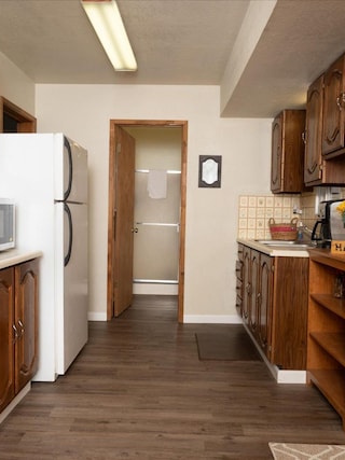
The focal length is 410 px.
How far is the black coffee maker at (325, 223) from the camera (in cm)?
306.8
